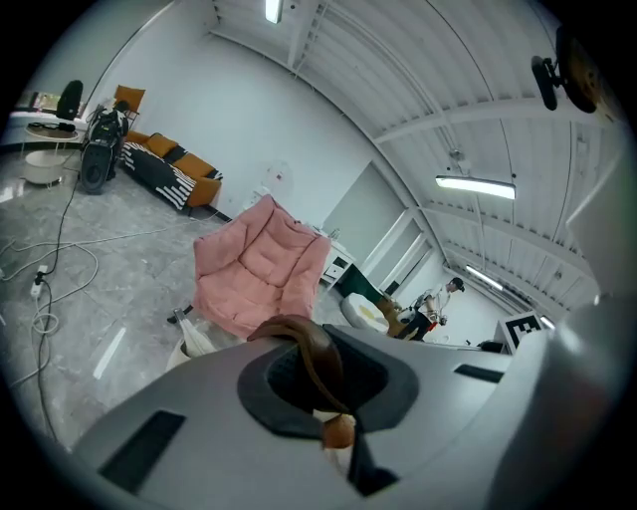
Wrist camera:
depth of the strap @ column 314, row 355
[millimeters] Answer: 79 millimeters.
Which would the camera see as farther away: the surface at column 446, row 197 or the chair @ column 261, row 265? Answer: The surface at column 446, row 197.
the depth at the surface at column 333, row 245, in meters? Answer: The surface at column 333, row 245 sits about 2.48 meters away.
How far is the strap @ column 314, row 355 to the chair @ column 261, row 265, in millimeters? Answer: Around 958 millimeters, point to point.
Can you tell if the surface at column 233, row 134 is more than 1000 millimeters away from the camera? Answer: Yes.
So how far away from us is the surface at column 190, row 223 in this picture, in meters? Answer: Estimated at 1.48 meters.
